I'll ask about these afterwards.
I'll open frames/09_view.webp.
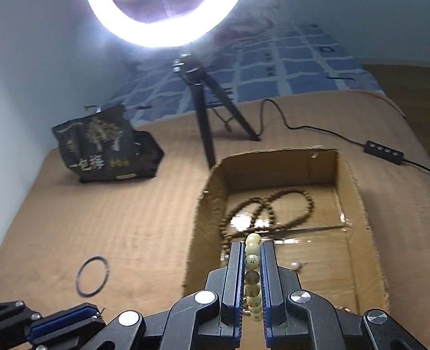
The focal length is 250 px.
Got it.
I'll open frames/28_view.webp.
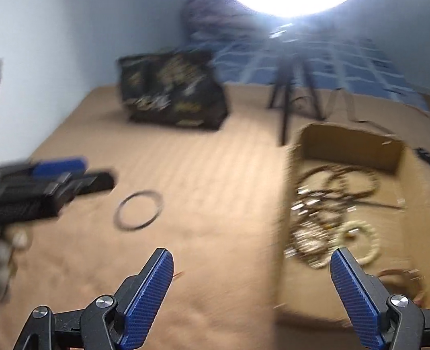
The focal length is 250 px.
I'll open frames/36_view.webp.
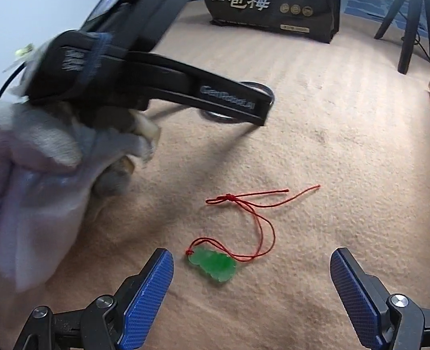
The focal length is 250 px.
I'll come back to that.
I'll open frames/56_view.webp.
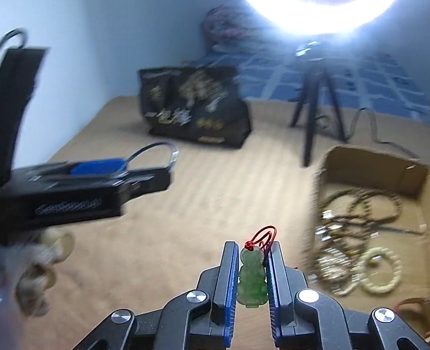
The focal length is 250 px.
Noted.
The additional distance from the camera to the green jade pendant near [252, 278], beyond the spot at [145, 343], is 2 inches.
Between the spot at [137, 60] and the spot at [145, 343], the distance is 35 inches.
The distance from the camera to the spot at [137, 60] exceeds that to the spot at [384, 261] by 22 inches.
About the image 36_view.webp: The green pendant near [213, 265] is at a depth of 6 inches.
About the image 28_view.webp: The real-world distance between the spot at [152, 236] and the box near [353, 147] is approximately 12 inches.
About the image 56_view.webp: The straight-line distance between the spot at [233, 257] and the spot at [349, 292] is 7 inches.
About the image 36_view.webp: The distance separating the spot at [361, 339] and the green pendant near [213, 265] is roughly 4 inches.
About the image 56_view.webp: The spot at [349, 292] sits 8 inches from the camera.
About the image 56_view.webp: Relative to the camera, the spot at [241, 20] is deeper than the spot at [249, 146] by 21 inches.
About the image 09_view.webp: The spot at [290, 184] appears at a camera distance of 13 inches.
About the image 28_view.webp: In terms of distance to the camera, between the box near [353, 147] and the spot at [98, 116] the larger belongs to the spot at [98, 116].
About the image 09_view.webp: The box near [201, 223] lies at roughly 11 inches from the camera.
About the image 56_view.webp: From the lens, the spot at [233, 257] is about 4 inches away.
